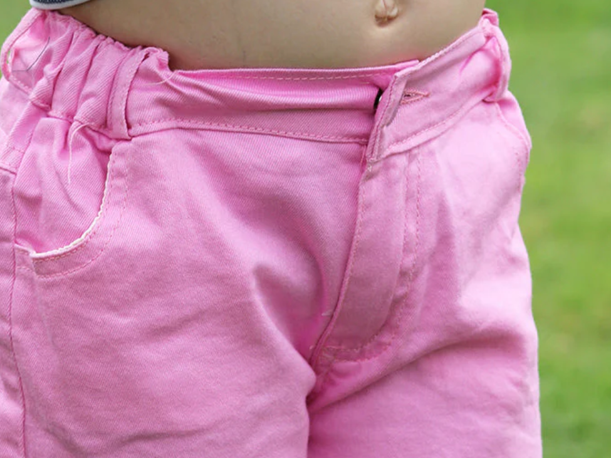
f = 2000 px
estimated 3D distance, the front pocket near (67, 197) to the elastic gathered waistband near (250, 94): 95 mm
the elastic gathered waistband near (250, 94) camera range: 901 mm
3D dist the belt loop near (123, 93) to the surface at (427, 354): 199 mm
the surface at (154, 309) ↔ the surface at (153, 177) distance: 61 mm
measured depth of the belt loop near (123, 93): 902 mm
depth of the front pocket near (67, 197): 907 mm
